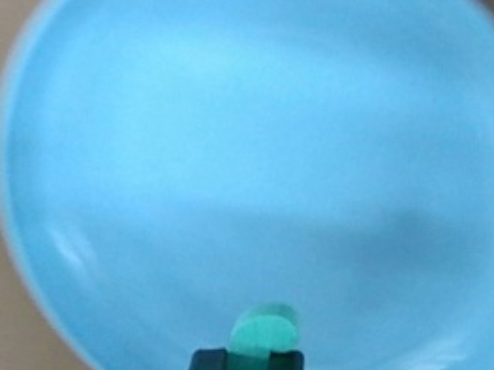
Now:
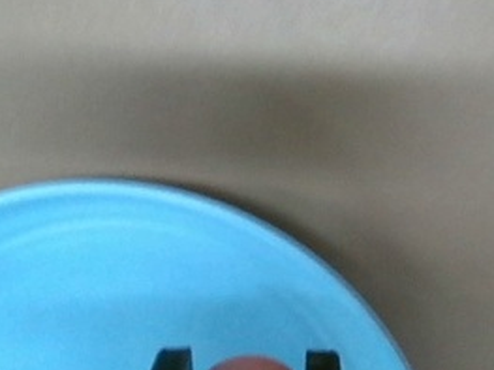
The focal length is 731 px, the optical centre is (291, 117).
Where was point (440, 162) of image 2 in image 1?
out of view
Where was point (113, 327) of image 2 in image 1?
[267, 58]
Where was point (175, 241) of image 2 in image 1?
out of view
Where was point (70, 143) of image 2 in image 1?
out of view
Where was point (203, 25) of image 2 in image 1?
out of view
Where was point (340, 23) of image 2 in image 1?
out of view
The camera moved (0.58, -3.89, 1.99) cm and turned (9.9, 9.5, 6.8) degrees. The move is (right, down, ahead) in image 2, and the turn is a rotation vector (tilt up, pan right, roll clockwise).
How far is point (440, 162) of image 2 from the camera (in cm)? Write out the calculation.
In image 1: out of view, so can't triangulate
Depth ≈ 22.2 cm
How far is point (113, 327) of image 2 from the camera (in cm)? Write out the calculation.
In image 1: (267, 58)
Lens distortion: small
Corrected for the turn = (267, 58) rotated by (-9.9, -9.5, -6.8) degrees = (144, 195)
Disparity in y = 195 − 327 = -132 px
Pixels from centre = 195 − 117 = 78 px
Depth = (focal length × move down − pixels from centre × move ahead) ÷ disparity = (731 × (-3.89) − 78 × 1.99) ÷ (-132) = (-2843.59 − 155.22) ÷ (-132) = -2998.81 ÷ (-132) = 22.7 cm
